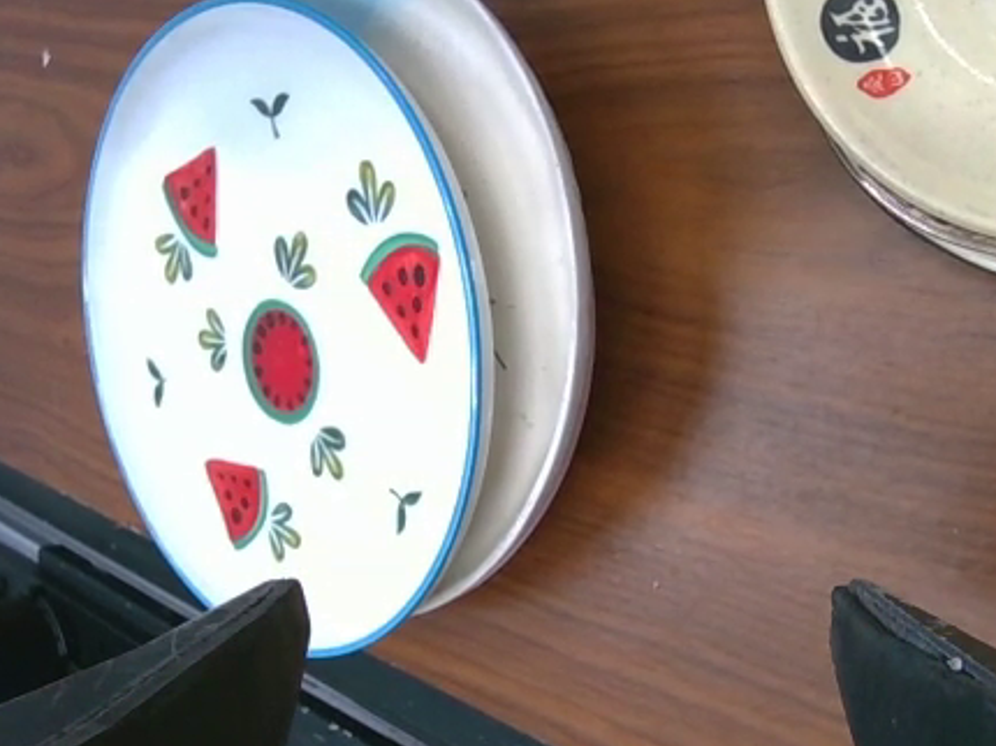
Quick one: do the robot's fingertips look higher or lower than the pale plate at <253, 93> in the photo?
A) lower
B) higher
A
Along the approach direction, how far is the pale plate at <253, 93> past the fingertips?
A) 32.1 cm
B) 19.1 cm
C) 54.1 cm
B
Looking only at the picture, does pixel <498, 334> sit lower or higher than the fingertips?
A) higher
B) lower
A
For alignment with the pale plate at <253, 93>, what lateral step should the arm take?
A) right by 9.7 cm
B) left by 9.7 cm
B
